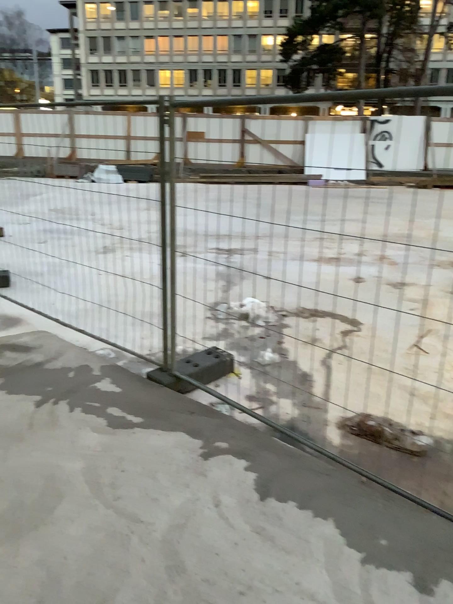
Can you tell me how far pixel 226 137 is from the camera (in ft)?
9.22

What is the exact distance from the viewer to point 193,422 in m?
2.97

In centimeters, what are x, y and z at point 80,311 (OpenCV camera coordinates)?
(-124, 14, 427)

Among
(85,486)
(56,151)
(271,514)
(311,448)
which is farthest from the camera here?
(56,151)

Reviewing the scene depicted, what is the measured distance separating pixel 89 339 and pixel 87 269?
637 mm

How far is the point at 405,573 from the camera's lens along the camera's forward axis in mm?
1873

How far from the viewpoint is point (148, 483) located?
93.9 inches

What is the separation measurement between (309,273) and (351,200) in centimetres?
44

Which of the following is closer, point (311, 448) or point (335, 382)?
point (311, 448)

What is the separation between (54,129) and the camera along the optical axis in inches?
153

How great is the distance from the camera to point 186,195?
10.3 feet

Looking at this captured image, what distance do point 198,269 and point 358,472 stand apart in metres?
1.50

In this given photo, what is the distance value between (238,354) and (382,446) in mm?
1446

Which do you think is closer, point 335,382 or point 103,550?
point 103,550

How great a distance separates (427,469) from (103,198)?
9.16ft

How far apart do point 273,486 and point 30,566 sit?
1.08m

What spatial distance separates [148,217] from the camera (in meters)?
3.43

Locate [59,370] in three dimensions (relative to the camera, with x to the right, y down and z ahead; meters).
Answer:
(-1.23, 0.56, 3.71)

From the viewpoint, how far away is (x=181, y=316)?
11.2 ft

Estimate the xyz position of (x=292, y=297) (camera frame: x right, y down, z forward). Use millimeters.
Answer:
(354, 10, 2645)

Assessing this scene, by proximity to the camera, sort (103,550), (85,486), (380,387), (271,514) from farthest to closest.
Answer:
(380,387)
(85,486)
(271,514)
(103,550)

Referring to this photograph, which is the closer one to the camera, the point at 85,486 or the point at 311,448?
the point at 85,486

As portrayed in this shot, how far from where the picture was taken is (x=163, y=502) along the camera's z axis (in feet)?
7.39
